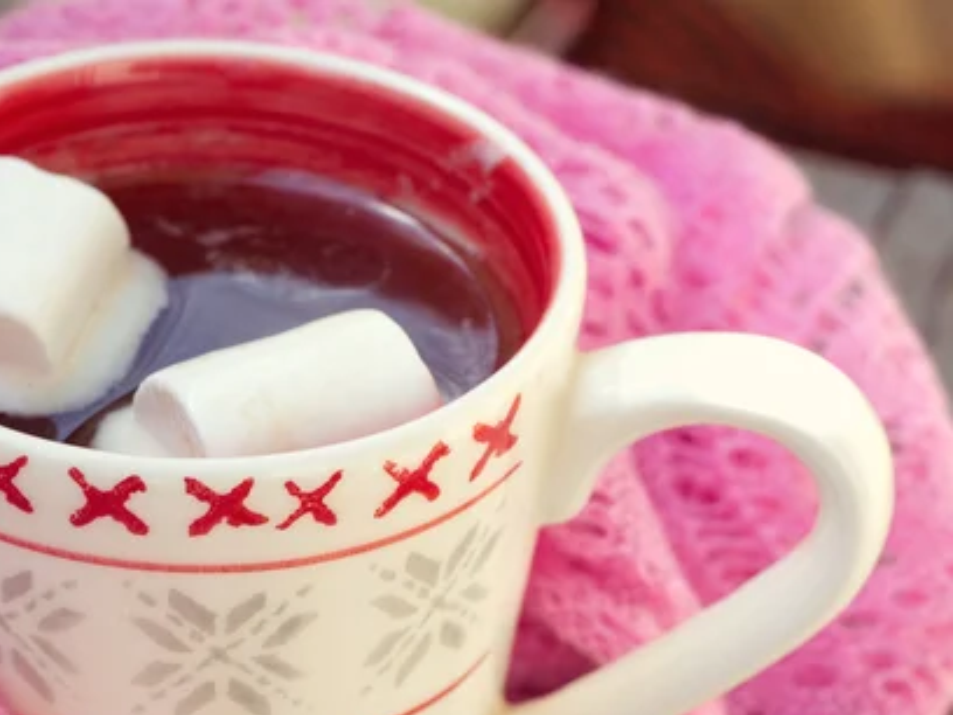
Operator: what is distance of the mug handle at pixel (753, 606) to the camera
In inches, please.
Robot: 12.2 in
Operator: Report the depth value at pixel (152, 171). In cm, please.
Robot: 33.8 cm
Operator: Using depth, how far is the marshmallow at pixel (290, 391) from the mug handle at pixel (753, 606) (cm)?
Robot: 6.6 cm
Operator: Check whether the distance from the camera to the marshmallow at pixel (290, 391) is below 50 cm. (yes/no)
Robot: yes
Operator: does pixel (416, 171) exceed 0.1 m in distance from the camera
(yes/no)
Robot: yes
